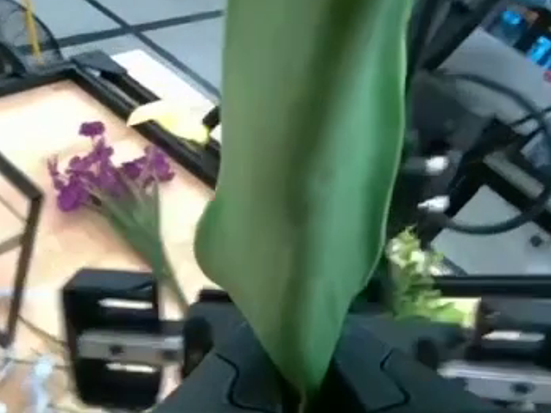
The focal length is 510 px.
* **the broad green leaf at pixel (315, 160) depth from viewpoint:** 7 cm
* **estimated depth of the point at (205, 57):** 292 cm
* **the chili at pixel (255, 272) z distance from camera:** not in the image
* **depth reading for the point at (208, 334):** 17 cm
